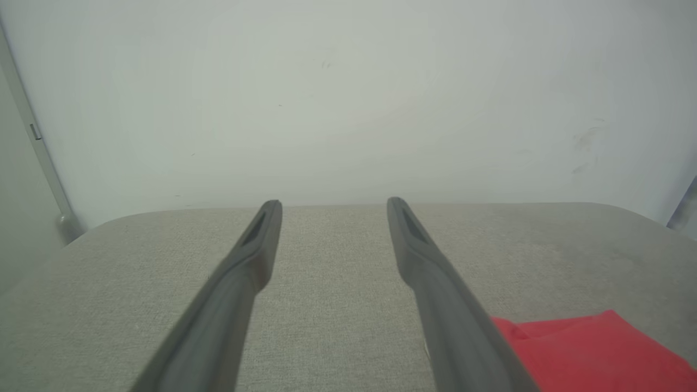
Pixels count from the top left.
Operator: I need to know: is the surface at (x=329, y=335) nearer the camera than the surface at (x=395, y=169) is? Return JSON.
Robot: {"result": true}
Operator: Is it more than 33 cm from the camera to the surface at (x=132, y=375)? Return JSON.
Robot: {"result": false}
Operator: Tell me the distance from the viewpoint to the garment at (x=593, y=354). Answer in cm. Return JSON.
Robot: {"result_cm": 22.9}
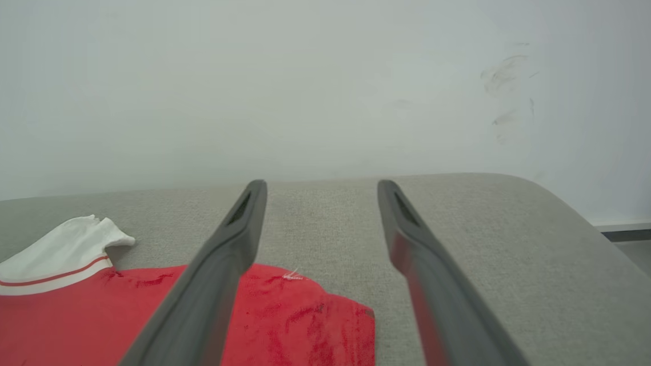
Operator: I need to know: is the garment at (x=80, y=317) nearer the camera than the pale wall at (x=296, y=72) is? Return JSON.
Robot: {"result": true}
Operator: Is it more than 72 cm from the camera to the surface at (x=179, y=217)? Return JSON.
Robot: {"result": false}
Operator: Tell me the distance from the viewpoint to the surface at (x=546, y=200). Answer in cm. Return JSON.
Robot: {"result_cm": 38.6}
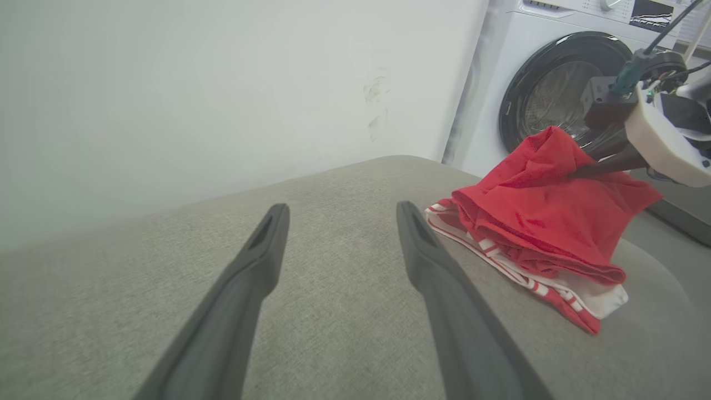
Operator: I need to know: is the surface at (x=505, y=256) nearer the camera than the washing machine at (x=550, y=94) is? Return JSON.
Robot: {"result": true}
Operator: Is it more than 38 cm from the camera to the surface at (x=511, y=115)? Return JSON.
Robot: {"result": true}
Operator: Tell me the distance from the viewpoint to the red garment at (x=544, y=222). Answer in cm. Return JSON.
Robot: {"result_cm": 27.8}
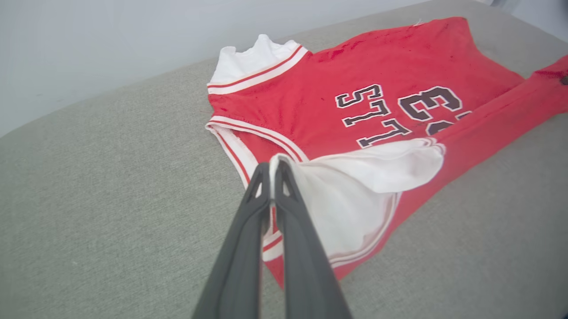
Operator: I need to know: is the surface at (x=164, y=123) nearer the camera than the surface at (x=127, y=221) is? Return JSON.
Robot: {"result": false}
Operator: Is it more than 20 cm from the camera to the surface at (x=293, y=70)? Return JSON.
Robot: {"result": true}
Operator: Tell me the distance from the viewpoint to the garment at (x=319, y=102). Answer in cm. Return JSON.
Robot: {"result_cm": 28.5}
